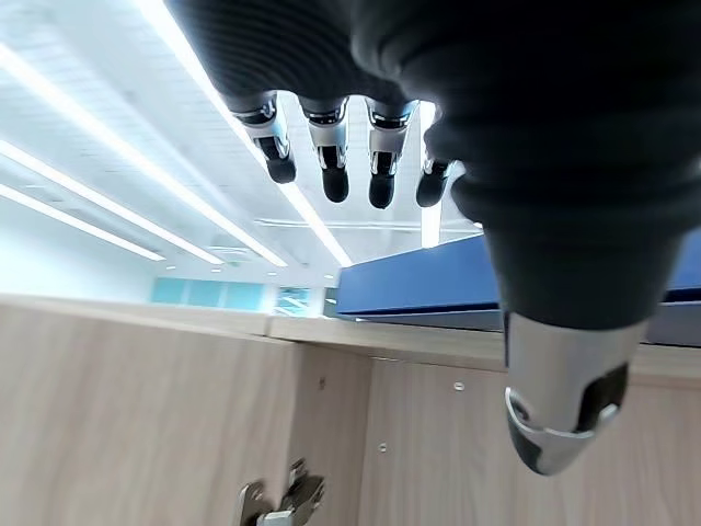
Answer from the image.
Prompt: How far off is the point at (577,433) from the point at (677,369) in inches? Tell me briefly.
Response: 7.9 in or so.

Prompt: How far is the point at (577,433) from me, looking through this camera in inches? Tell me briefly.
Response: Roughly 3.3 in from the viewpoint.

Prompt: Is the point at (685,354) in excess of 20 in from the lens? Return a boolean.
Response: false

